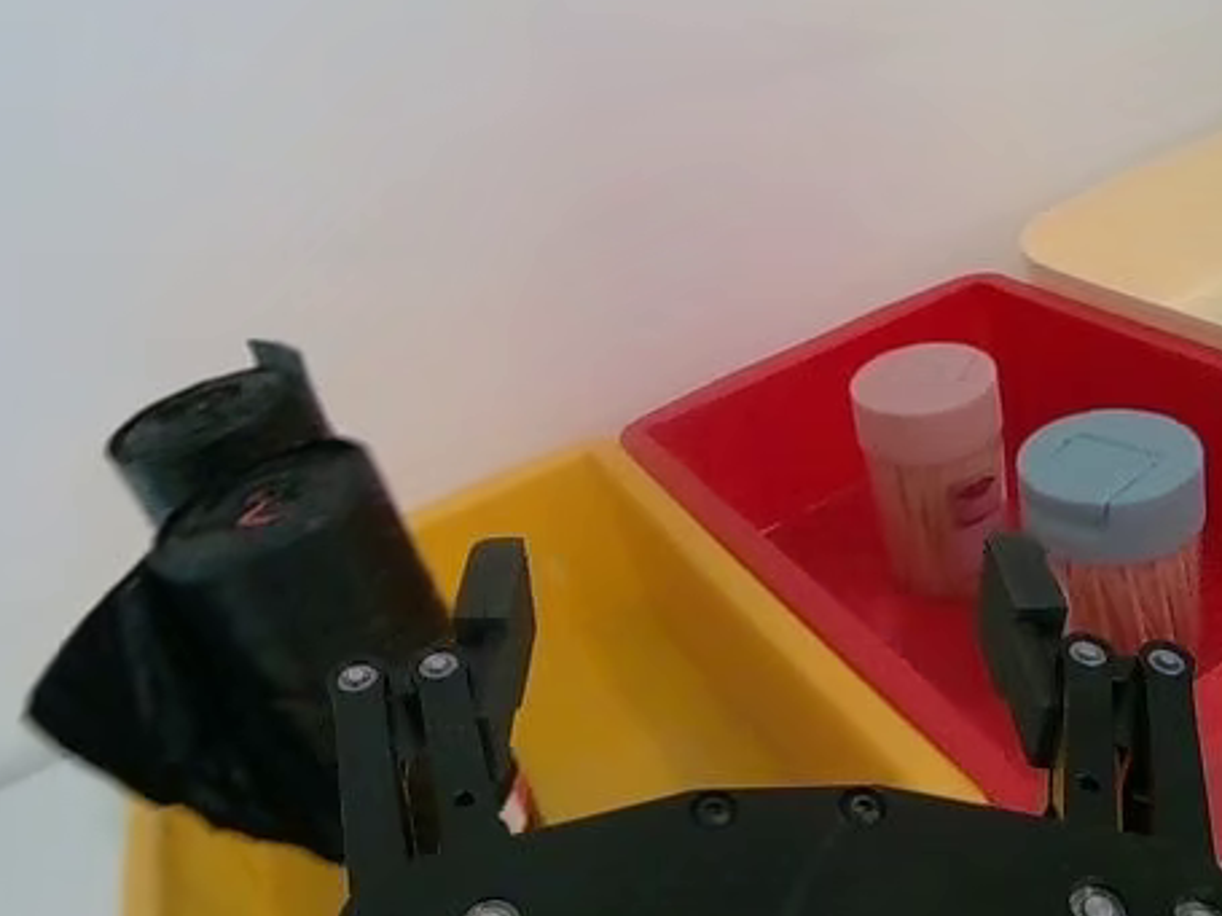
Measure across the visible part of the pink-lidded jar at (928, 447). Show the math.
Real size ≈ 9.3 cm
Edge pixels: (922, 345), (937, 594)
Apparent size = √((937 − 922)² + (594 − 345)²) = 249 px
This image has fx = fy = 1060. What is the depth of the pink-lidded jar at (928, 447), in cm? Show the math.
Distance = focal length × real size / apparent size = 1060 × 9.3 / 249 = 39.6 cm
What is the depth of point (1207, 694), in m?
0.25
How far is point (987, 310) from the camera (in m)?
0.47
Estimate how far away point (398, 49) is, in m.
0.38
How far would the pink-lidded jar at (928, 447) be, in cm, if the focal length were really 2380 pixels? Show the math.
Distance = focal length × real size / apparent size = 2380 × 9.3 / 249 = 88.9 cm
